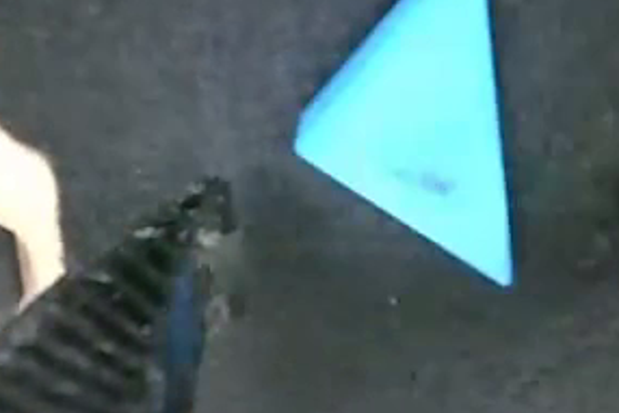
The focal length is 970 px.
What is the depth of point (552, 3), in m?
0.113
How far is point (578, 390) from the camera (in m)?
0.143
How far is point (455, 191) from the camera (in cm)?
12.4
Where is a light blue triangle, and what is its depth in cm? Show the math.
Position in the image: (420, 113)
Endpoints: (297, 123), (499, 103)
Size in the image = sqrt((499 - 297)^2 + (123 - 103)^2) = 203 px
True size ≈ 2.5 cm
Depth = focal length * true size / size in the image = 970 * 2.5 / 203 = 11.9 cm
